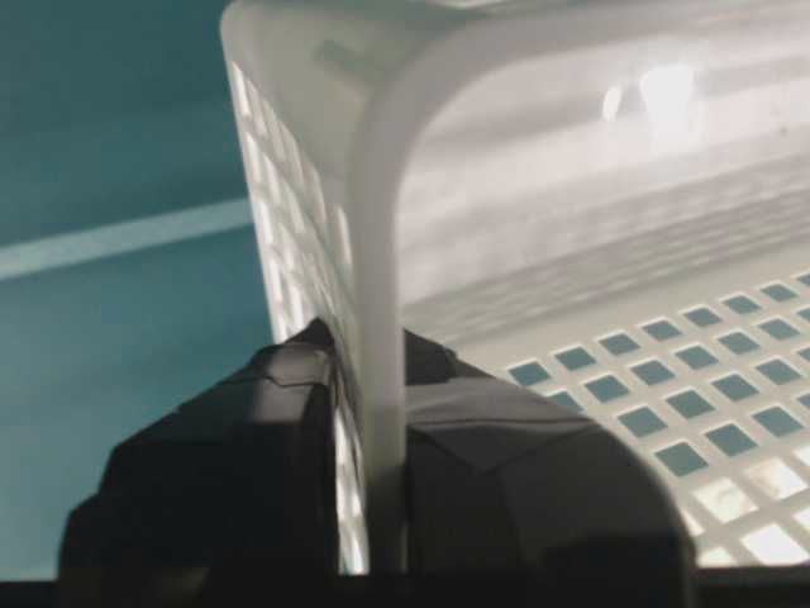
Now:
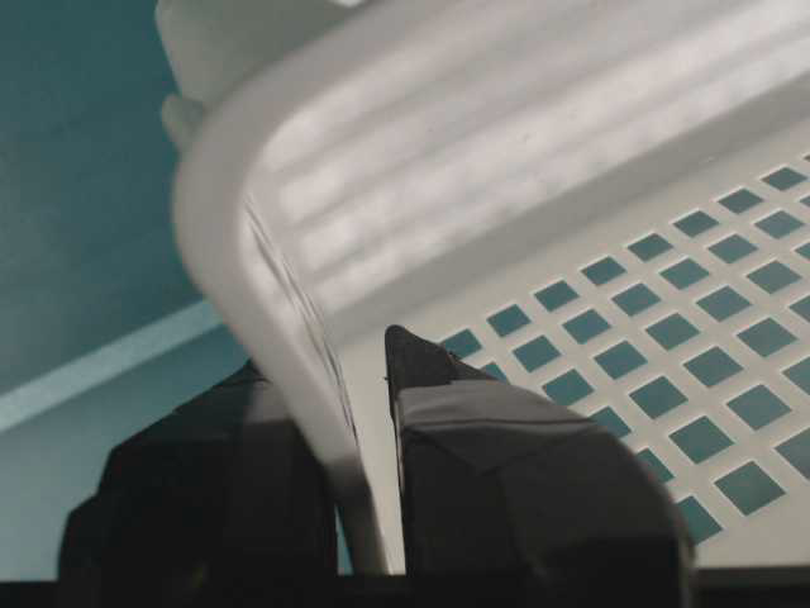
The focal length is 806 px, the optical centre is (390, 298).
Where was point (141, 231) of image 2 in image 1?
[79, 147]
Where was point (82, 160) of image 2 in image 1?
[42, 69]
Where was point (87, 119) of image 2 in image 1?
[57, 34]
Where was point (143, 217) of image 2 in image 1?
[85, 135]
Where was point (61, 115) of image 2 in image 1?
[33, 24]
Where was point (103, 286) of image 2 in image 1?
[30, 189]
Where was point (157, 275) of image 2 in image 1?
[83, 191]
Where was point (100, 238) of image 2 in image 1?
[39, 144]
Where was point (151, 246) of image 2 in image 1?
[84, 163]
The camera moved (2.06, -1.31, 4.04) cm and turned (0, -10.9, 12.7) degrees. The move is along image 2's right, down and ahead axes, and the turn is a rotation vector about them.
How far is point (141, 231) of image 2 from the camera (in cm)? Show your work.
Match in image 1: (79, 147)
Lens distortion: small
Without the rotation = (79, 147) rotated by (0, 10.9, -12.7) degrees = (220, 207)
Shift in x = 220 - 141 = 79 px
Pixels from centre = 220 - 390 = -170 px
Depth = (focal length * move right - pixels from centre * move ahead) / shift = (806 * 2.06 - (-170) * 4.04) / 79 = (1660.36 - (-686.8)) / 79 = 2347.16 / 79 = 29.7 cm
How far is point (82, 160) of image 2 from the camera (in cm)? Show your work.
Match in image 1: (42, 69)
Lens distortion: small
Without the rotation = (42, 69) rotated by (0, 10.9, -12.7) degrees = (173, 144)
Shift in x = 173 - 82 = 91 px
Pixels from centre = 173 - 390 = -217 px
Depth = (focal length * move right - pixels from centre * move ahead) / shift = (806 * 2.06 - (-217) * 4.04) / 91 = (1660.36 - (-876.68)) / 91 = 2537.04 / 91 = 27.9 cm
